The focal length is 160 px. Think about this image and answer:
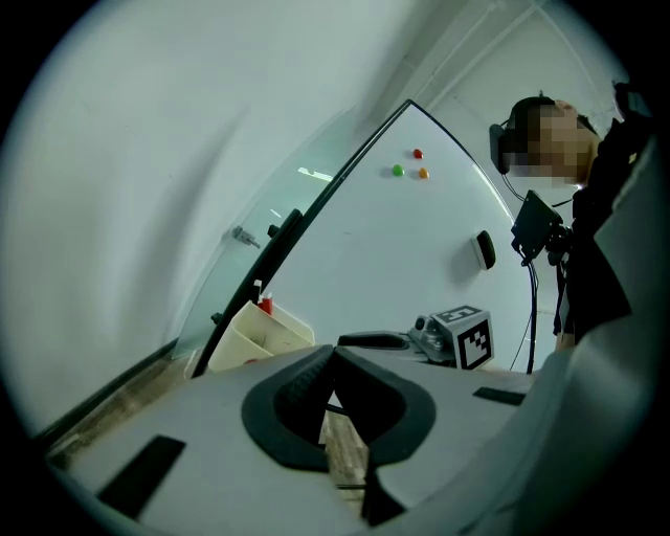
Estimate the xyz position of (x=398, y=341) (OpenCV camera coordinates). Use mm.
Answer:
(84, 100, 190)

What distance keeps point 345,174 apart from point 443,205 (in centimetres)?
26.5

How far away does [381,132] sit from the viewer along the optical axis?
32.1 centimetres

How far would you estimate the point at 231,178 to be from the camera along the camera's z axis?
22.48 inches

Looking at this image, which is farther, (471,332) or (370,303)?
(370,303)

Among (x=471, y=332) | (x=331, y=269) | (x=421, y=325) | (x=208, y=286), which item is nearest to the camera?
(x=471, y=332)

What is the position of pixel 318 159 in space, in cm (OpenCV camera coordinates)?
(-11.9, -80.5, 105.2)

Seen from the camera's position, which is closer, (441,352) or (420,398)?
(420,398)

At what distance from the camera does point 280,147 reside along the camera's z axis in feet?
2.387

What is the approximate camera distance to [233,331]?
0.552 ft

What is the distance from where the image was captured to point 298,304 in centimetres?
28.3

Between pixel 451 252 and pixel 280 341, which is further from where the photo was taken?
pixel 451 252

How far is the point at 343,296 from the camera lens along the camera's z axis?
0.977 ft

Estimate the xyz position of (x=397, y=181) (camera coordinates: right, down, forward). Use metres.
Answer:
(0.144, -0.196, 0.324)

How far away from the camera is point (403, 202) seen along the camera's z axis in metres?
0.325

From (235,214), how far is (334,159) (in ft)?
2.875

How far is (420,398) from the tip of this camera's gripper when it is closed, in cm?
6.9

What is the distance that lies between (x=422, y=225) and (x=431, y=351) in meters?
0.281

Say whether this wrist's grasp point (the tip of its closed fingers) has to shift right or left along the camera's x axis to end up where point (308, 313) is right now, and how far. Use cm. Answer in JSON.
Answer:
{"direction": "left", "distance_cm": 5.7}

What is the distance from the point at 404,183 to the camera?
328 mm

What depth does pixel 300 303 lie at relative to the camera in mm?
284

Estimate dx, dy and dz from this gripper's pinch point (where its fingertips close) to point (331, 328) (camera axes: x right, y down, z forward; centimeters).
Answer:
(-1.4, 6.5, 18.2)

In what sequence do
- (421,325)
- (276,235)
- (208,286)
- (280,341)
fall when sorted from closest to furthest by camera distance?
(421,325)
(280,341)
(276,235)
(208,286)

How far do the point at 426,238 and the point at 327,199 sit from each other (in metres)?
0.241

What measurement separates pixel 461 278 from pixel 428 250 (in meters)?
0.140

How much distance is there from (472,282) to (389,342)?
1.211 ft

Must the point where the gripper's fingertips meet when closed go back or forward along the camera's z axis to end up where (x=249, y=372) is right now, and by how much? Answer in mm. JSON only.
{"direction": "back", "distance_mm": 48}
